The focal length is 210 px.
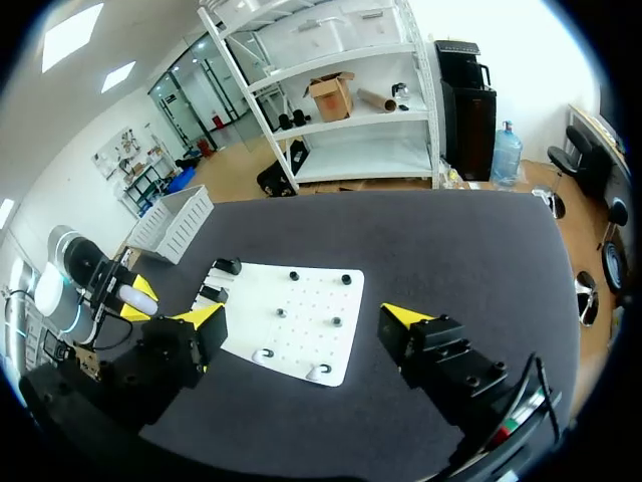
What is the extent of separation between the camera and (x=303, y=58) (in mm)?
1202

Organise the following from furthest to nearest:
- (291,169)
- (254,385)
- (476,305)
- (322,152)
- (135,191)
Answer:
(135,191), (322,152), (291,169), (254,385), (476,305)

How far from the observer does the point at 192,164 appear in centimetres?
391.8

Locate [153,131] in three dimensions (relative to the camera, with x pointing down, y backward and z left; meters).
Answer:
(-2.310, -3.399, 3.450)

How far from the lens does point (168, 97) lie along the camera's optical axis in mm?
2863

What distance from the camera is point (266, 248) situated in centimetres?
39.1

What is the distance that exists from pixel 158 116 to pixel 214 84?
7.882 ft

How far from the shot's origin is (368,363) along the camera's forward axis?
20.5 cm

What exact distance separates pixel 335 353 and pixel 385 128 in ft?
5.92

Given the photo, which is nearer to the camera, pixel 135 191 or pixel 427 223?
pixel 427 223

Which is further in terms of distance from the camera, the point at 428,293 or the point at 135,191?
the point at 135,191

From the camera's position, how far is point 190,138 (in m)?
3.60

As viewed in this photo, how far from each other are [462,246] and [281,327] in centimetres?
28.5

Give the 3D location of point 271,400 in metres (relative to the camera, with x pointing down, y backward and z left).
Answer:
(0.211, -0.206, 0.047)

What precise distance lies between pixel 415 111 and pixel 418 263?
111.5 cm

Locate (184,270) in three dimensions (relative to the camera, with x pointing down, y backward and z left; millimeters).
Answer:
(88, -445, 299)

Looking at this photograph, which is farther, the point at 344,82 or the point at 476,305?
the point at 344,82

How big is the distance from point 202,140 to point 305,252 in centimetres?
466.6

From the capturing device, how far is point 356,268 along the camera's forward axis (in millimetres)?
297

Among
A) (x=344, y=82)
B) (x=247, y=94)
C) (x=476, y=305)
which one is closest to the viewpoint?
(x=476, y=305)

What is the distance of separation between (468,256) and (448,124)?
4.851ft

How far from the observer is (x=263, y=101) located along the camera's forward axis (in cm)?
309.4

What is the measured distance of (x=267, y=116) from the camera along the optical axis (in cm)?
331.4
